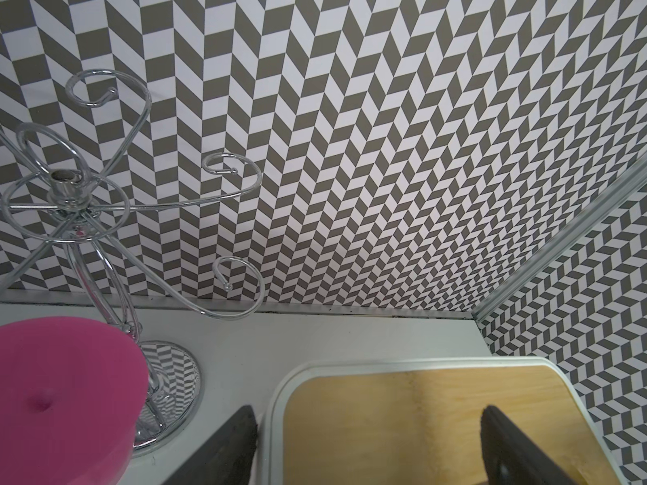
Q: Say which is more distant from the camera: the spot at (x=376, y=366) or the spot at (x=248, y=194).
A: The spot at (x=248, y=194) is deeper.
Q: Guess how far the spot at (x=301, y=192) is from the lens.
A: 42.9 centimeters, roughly.
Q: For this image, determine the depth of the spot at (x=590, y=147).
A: It's about 45.6 centimeters away.
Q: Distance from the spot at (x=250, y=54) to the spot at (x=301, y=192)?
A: That's roughly 17.3 centimeters.
